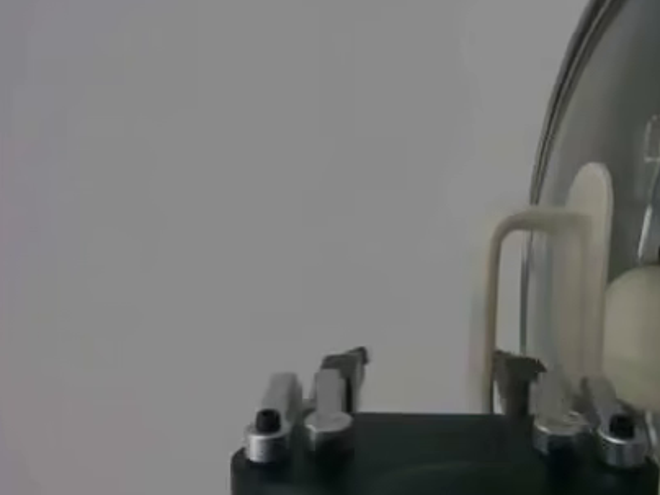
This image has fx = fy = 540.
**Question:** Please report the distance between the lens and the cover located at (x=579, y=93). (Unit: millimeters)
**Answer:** Somewhere near 247 mm.

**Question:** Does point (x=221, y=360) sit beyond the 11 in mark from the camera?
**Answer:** yes

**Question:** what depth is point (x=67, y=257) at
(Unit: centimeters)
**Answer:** It's roughly 56 cm from the lens.

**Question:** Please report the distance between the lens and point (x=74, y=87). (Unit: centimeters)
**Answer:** About 53 cm from the camera.

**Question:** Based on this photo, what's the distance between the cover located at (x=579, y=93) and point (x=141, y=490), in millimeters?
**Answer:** They're about 541 mm apart.

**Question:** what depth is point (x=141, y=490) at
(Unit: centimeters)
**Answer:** The camera is 57 cm from point (x=141, y=490).

